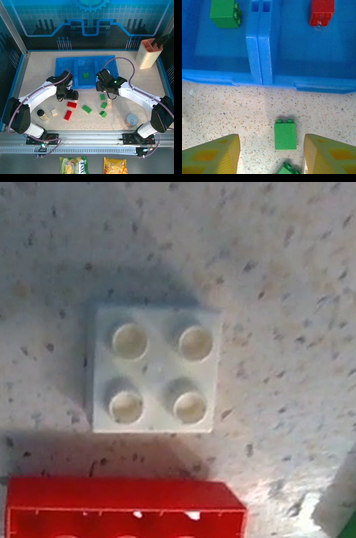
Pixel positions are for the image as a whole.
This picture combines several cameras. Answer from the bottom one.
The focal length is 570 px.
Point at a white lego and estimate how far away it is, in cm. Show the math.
Pixel: (153, 368)
Opposite edges: (87, 366), (219, 371)
Span in the image = √((219 − 87)² + (371 − 366)²) = 132 px
Actual span ≈ 3.3 cm
Distance from the camera = focal length × actual span ÷ span in the image = 570 × 3.3 ÷ 132 = 14.2 cm
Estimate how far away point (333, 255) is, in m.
0.159
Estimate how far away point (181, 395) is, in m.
0.139
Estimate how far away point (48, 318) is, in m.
0.151
